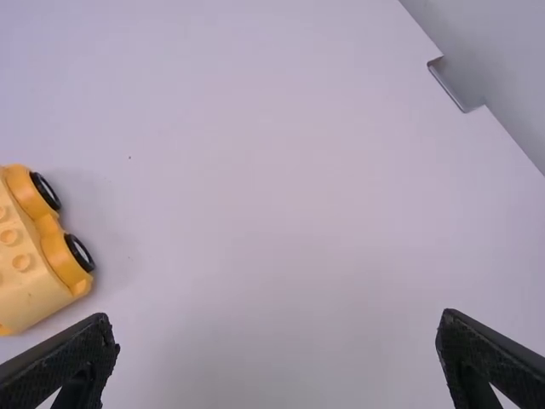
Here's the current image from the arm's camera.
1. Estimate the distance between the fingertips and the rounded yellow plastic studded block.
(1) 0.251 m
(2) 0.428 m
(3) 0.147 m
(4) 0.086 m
3
